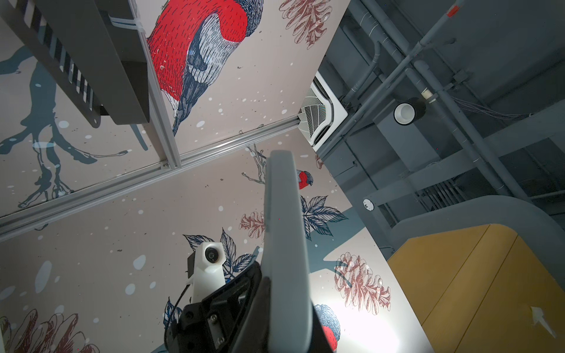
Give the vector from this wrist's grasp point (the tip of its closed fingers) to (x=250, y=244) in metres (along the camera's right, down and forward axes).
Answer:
(-0.100, 0.167, 0.547)

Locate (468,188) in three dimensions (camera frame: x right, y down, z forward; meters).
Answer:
(1.609, 0.127, 1.702)

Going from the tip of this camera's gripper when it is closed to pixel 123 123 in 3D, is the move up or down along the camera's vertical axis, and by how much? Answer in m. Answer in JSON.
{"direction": "up", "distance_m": 0.111}

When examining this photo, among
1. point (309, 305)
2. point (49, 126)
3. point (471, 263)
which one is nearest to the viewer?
point (309, 305)

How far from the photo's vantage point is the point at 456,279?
1.068m

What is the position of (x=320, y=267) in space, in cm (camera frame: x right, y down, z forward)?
(13.4, 30.2, 67.3)

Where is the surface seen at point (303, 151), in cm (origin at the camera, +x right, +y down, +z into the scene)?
(9.7, -8.7, 85.3)

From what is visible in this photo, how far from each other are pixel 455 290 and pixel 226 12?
57.16 inches

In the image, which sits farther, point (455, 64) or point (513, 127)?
point (455, 64)

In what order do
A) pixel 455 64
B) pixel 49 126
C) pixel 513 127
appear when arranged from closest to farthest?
pixel 49 126
pixel 513 127
pixel 455 64

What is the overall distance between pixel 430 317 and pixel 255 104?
1198 mm

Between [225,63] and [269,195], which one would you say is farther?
[225,63]

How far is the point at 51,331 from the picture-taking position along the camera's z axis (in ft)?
1.500

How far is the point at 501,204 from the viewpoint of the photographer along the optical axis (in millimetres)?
1263

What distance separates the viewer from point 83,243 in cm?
53.3

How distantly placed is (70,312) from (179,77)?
585 millimetres

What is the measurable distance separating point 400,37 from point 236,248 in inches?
74.37

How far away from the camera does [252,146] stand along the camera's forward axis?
31.47 inches

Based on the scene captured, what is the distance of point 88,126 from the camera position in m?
0.422

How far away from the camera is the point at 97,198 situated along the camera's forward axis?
0.575 meters

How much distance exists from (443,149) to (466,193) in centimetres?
39.4

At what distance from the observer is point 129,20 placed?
0.264 metres

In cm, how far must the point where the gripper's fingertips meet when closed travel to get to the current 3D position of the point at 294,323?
4.4

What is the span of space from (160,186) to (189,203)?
10.6 centimetres

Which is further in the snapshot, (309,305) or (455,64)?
(455,64)

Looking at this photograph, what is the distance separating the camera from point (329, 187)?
0.805 meters

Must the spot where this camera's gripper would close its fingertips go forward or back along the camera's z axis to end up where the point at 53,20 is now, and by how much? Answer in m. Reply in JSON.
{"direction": "forward", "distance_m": 0.051}
